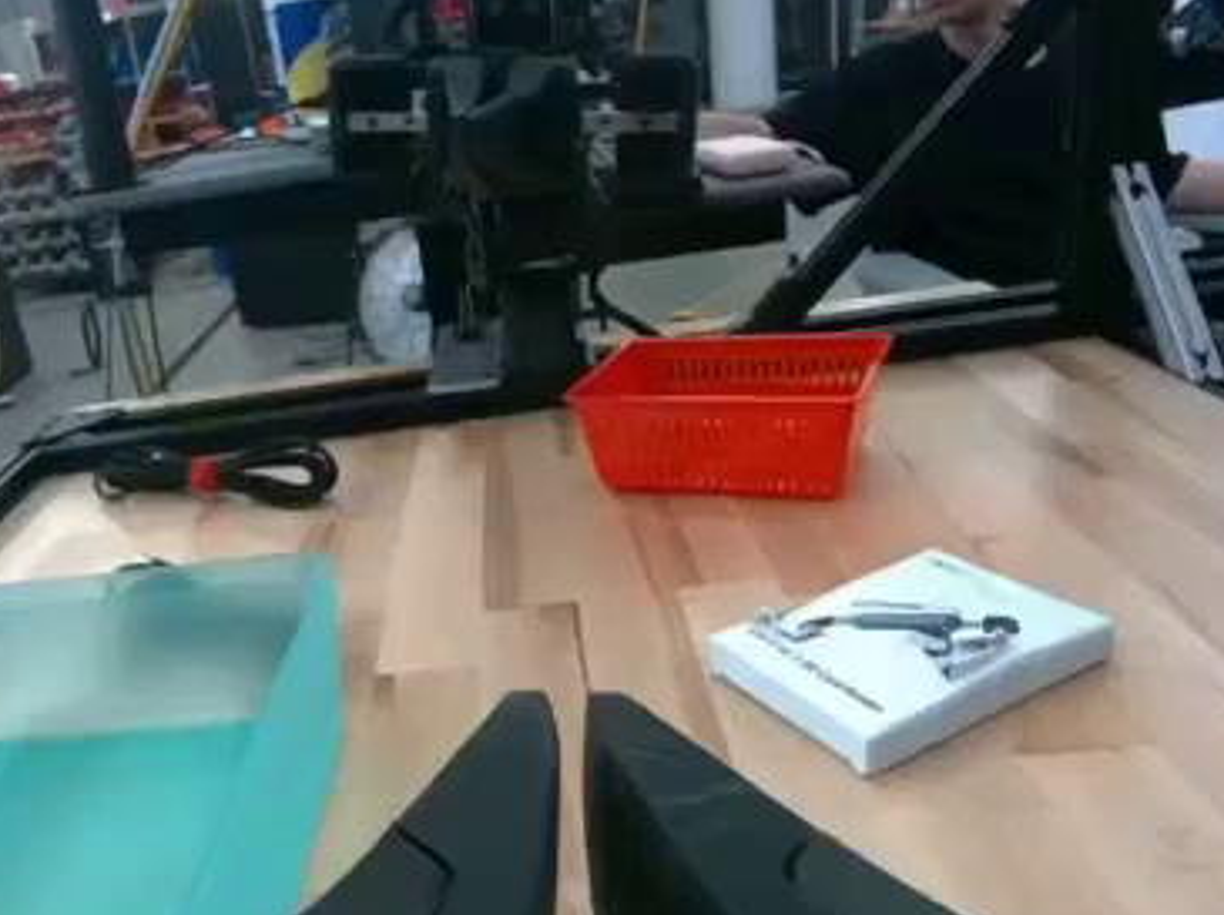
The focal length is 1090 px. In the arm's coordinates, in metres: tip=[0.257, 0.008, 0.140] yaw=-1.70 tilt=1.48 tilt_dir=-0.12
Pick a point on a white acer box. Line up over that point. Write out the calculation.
White acer box: pixel (933, 641)
Going straight down, the gripper lands: below the picture
Offset right in the picture ≈ 0.155 m
Offset up in the picture ≈ 0.290 m
Picture right, in the arm's axes = (cos(yaw), sin(yaw)) = (cos(-1.70), sin(-1.70)) = (-0.129, -0.992)
Picture up, in the arm's axes = (-sin(yaw), cos(yaw)) = (0.992, -0.129)
Move = offset right × picture right + offset up × picture up = 0.155 × (-0.129, -0.992) + 0.290 × (0.992, -0.129) = (0.268, -0.191) m
Goal = tip + move = (0.257, 0.008) + (0.268, -0.191) = (0.525, -0.183) m
Distance to move = √(0.268² + (-0.191)²) = 0.329 m
Lined up before moving (within 0.02 m)? 0.329 ≥ 0.02, so no
